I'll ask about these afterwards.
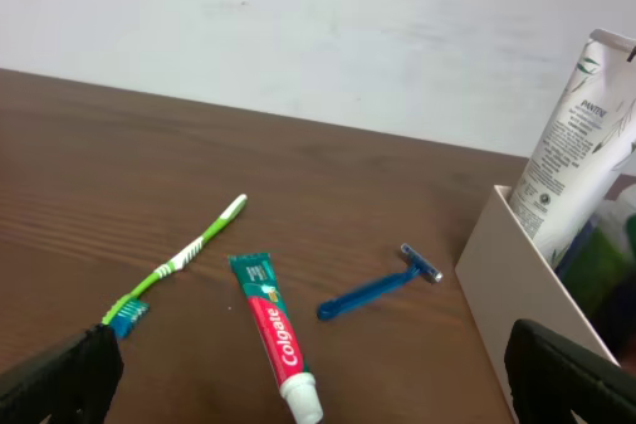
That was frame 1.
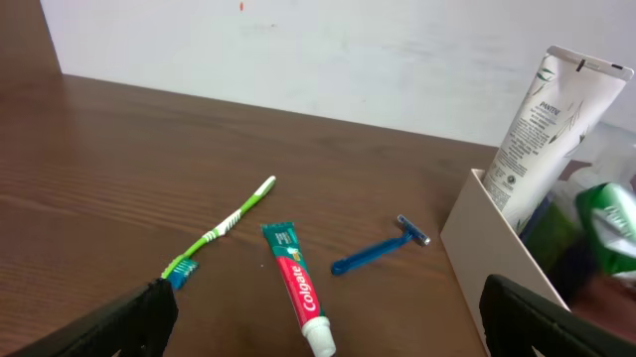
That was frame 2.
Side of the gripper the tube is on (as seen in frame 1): right
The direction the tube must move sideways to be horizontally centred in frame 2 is left.
